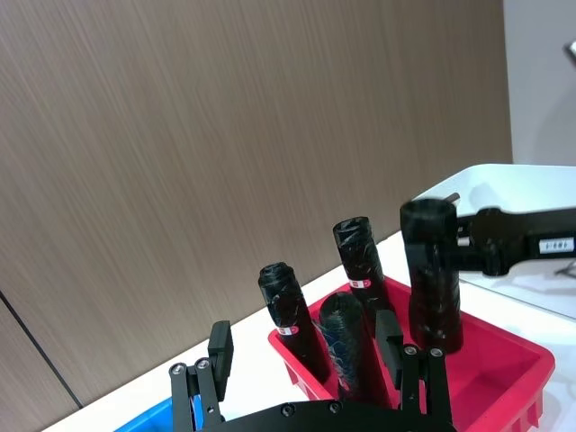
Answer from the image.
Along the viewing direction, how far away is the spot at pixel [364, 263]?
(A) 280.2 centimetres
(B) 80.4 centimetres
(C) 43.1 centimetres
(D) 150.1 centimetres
(C)
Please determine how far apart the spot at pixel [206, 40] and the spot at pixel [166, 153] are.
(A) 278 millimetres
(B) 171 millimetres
(B)
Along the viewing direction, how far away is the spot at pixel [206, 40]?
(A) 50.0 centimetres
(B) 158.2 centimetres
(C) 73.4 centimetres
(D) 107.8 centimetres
(A)
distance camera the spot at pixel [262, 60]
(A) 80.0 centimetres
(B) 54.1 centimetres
(B)
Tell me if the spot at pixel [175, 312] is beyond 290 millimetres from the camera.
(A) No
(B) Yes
(B)
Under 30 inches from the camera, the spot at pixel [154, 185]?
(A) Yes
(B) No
(A)
